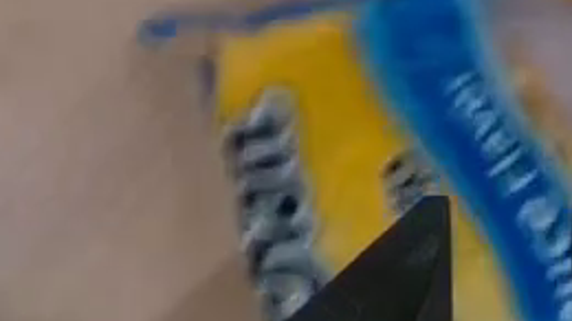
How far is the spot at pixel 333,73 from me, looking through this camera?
The depth is 0.127 m.

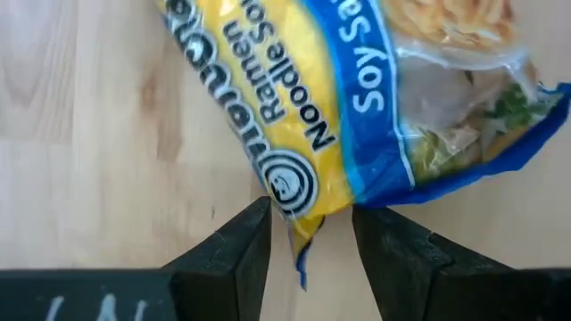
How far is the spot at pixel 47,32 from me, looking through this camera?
The depth is 0.140 m.

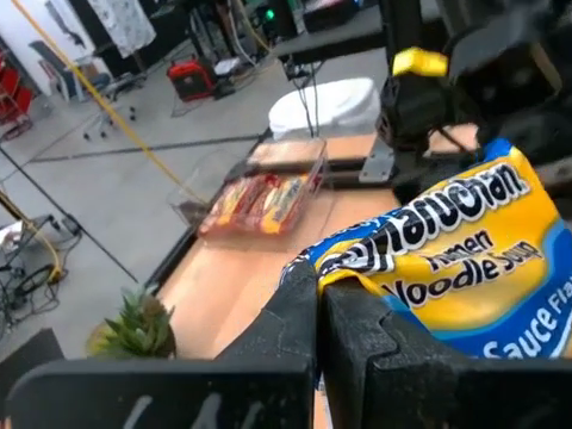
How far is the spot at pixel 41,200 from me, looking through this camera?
The depth is 3.396 m.

